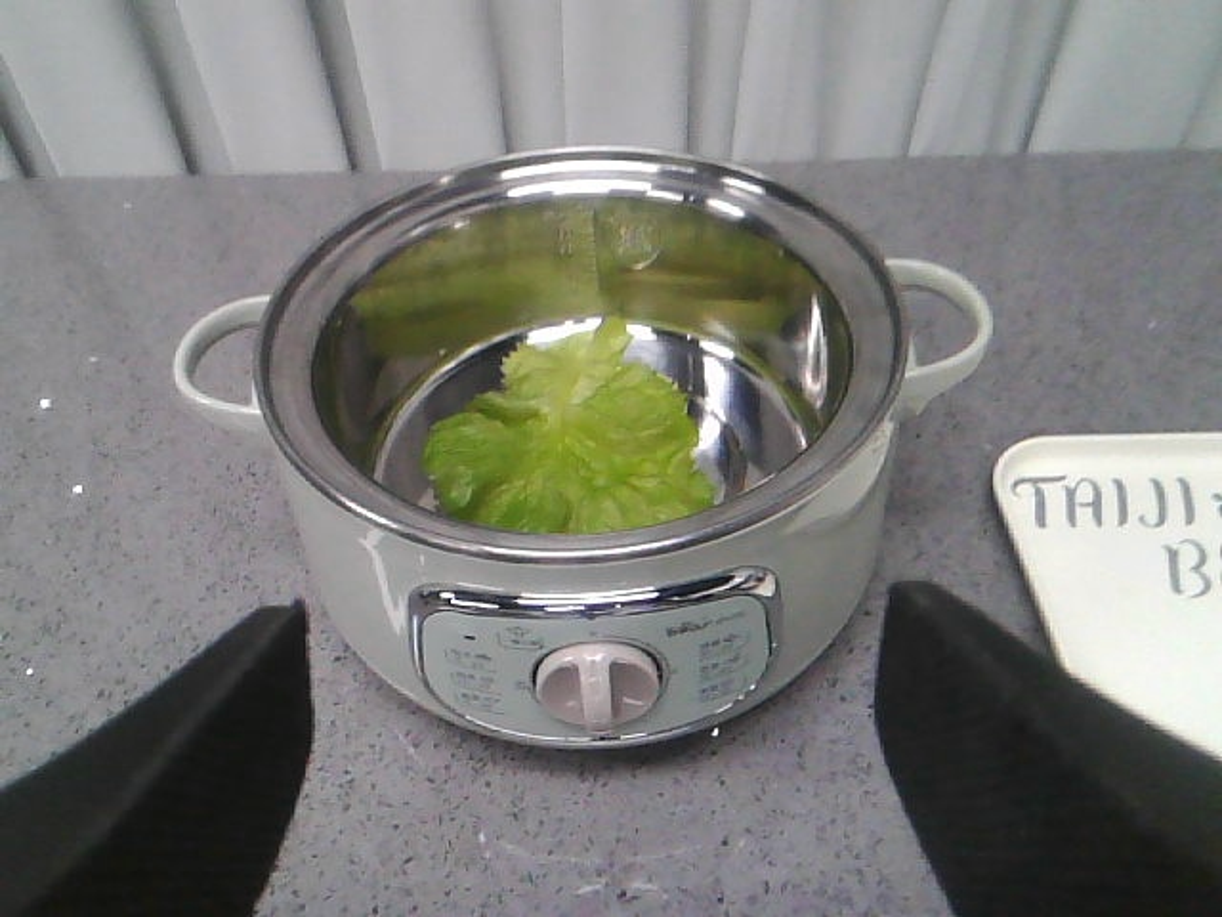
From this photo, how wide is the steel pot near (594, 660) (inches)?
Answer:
Approximately 9.8 in.
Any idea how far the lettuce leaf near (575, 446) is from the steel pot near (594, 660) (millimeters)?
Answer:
Around 125 mm, point to point.
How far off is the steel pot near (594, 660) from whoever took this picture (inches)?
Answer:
Around 11.1 in.
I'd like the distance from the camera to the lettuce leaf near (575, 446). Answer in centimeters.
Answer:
It's about 39.1 cm away.
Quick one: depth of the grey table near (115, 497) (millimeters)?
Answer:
The depth is 479 mm.
